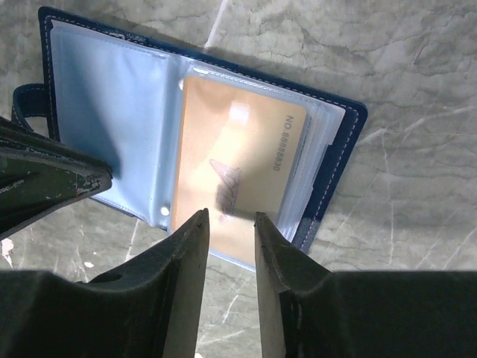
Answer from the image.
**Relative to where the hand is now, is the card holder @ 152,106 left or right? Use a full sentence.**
Horizontally, the card holder @ 152,106 is offset from the gripper to the left.

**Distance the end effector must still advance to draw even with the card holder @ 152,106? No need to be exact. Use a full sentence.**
Looking down the gripper's axis, the fingertips are behind the card holder @ 152,106 by 4 cm.

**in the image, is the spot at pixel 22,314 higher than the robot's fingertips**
Nope.

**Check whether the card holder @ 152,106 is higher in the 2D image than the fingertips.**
Yep.

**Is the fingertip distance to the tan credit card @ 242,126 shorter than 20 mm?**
Nope

